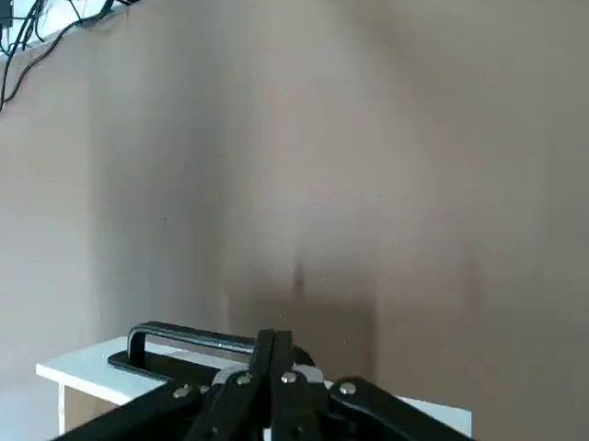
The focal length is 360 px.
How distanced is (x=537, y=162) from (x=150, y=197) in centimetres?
44.4

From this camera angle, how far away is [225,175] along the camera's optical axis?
0.42m

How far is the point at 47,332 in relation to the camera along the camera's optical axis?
647mm

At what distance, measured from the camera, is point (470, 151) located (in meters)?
0.29

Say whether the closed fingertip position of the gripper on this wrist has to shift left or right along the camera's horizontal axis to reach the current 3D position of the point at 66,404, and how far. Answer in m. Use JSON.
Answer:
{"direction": "left", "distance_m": 0.186}

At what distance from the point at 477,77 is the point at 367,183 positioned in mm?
124

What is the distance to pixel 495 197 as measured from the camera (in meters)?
0.29

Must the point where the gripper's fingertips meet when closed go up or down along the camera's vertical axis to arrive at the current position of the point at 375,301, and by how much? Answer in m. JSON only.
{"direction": "down", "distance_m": 0.022}

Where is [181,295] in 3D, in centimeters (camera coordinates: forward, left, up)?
(46.9, 15.0, -9.7)

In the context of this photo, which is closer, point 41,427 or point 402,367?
point 402,367

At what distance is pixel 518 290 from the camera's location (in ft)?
0.92

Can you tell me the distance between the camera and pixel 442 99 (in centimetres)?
30.3

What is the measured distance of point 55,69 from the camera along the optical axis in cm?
59.3

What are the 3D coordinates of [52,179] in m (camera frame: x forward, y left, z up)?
(0.613, 0.421, 0.074)

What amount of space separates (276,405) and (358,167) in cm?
27.3

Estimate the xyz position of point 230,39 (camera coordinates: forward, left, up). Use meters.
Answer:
(0.411, 0.076, 0.213)

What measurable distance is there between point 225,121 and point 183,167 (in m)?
0.09

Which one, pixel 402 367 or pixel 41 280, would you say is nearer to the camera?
pixel 402 367

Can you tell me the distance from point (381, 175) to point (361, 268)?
92 mm

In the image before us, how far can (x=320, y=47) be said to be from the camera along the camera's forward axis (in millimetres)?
356

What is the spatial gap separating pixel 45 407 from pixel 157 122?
1.935 feet

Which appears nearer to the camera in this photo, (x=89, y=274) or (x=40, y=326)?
(x=89, y=274)

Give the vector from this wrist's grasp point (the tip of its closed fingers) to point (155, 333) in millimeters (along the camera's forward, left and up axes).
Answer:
(112, 97, -30)

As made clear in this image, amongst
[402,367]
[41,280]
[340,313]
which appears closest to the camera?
[402,367]

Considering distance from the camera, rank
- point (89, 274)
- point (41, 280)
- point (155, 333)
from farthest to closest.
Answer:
point (41, 280) > point (89, 274) > point (155, 333)

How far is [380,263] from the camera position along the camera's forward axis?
33.6cm

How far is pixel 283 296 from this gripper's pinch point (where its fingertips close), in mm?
237
